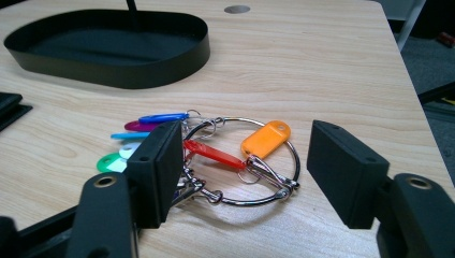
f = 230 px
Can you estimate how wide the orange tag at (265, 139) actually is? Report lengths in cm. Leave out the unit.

2.3

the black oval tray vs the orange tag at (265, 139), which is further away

black oval tray

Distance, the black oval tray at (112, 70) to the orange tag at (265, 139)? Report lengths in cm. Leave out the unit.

18.1

